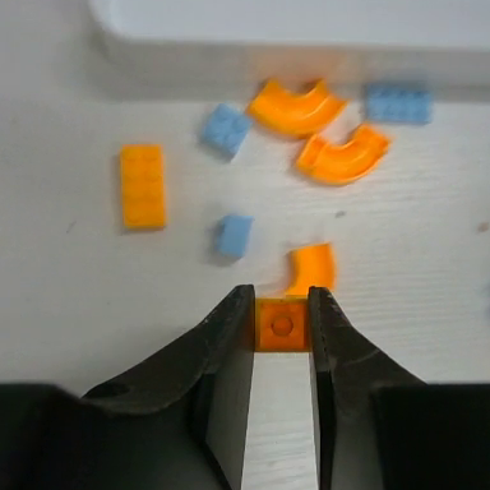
[request] A robot ignoring depth compares the image sizes of the small orange brick seen at 282,324 and the small light blue brick seen at 227,126. Would it underestimate or overestimate the true size of the small orange brick seen at 282,324 relative to the small light blue brick seen at 227,126?
A. overestimate B. underestimate
[reply] A.
[request] A rope from the camera is just long enough to reach the small light blue brick seen at 227,126. Would it reach the small orange brick seen at 282,324 too?
A. yes B. no
[reply] A.
